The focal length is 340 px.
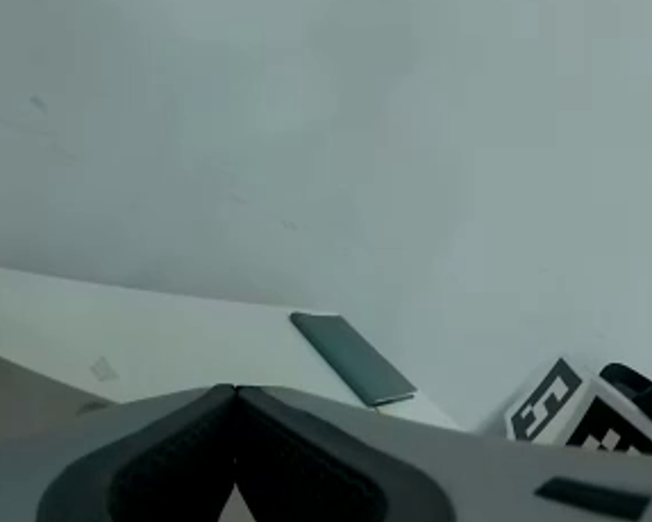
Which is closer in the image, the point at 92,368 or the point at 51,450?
the point at 51,450

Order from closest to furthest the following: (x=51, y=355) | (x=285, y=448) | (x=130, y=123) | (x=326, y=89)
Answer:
(x=285, y=448) < (x=51, y=355) < (x=130, y=123) < (x=326, y=89)

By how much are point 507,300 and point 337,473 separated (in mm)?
886

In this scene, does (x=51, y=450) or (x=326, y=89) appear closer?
(x=51, y=450)

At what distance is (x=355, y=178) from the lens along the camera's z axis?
754mm

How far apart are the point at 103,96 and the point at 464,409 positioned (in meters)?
1.094

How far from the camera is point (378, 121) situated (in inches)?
28.70

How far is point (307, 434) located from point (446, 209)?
768mm

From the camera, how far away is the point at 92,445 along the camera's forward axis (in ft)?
0.195

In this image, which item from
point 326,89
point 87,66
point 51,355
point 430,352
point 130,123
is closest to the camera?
point 51,355

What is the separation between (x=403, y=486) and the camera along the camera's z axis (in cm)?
6.0

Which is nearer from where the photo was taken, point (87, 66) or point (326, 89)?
point (87, 66)

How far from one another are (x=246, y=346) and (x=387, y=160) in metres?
0.504

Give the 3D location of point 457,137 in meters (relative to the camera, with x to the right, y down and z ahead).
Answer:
(0.303, -0.267, 0.745)

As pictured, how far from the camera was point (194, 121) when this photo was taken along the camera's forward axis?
70.4 centimetres

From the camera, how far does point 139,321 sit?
1.237 ft

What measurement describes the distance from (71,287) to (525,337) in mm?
979

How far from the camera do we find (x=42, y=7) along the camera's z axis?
0.841 feet

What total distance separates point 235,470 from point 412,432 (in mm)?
59

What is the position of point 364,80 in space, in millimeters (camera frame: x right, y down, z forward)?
(99, -392, 707)

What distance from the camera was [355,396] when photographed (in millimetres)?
510

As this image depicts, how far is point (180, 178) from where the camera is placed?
2.400ft

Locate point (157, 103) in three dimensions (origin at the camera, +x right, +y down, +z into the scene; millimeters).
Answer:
(-365, -356, 650)
